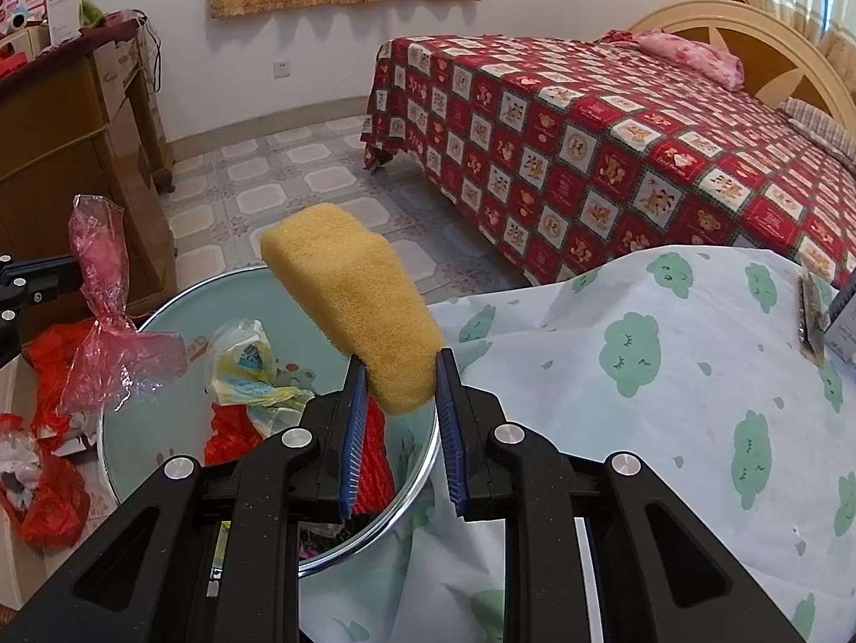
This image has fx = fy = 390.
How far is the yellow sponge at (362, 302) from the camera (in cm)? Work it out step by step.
True size ≈ 3.2 cm
Endpoints: (325, 333), (403, 270)
Size in pixels = sqrt((403 - 325)^2 + (333 - 270)^2) = 100 px
Depth = focal length * true size / size in pixels = 390 * 3.2 / 100 = 12.5 cm
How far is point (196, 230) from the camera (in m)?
1.325
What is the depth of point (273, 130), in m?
1.972
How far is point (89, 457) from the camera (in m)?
0.622
